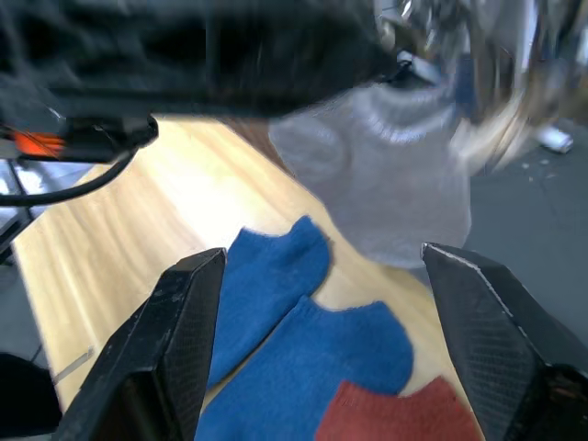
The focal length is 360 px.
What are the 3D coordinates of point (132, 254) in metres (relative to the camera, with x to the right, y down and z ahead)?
(-0.171, 0.042, 0.384)

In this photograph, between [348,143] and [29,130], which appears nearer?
[29,130]

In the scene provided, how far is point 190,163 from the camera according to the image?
420 mm

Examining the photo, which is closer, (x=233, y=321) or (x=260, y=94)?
(x=260, y=94)

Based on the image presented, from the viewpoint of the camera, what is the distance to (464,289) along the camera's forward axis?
79 mm

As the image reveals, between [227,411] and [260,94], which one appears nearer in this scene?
[260,94]

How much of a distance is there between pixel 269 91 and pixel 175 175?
1.210ft

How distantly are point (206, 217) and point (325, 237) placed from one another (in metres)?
0.135

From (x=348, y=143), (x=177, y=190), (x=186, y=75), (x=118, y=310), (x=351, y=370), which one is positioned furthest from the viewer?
(x=177, y=190)

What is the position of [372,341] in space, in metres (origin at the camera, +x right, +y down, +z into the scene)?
(0.055, 0.086, 0.247)

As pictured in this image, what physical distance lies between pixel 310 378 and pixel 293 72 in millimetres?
227

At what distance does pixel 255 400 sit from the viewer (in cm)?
25.6

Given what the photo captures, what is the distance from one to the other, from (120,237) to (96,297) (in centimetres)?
6.9

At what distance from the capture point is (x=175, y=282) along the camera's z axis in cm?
7.4

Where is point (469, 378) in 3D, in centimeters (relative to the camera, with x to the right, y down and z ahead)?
(3.9, 3.6, 7.7)

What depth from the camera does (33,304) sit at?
15.86 inches

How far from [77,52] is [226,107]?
2.9cm

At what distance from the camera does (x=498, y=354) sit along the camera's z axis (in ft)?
0.216

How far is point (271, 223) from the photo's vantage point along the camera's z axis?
335 mm

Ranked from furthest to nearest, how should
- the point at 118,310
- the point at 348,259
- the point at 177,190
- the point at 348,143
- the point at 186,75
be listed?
the point at 177,190, the point at 118,310, the point at 348,259, the point at 348,143, the point at 186,75

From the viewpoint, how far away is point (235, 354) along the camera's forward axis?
27.6 cm

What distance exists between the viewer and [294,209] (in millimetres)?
333

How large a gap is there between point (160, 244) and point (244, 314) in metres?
0.140
